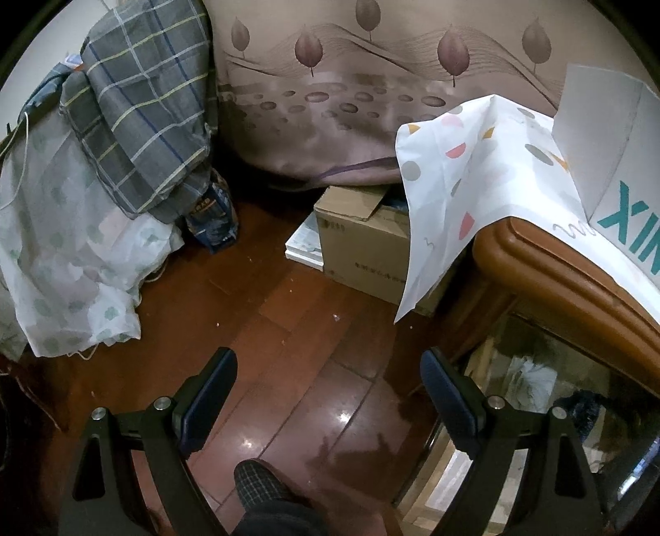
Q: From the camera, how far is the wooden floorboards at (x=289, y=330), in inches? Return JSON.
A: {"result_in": 24}
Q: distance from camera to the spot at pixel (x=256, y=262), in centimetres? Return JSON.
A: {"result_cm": 75}
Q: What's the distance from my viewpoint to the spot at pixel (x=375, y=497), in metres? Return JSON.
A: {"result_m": 0.38}
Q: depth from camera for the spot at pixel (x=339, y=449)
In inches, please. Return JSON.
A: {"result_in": 18}
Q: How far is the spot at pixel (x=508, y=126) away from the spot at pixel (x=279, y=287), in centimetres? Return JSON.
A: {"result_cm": 63}
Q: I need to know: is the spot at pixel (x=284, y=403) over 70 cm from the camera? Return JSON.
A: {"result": false}
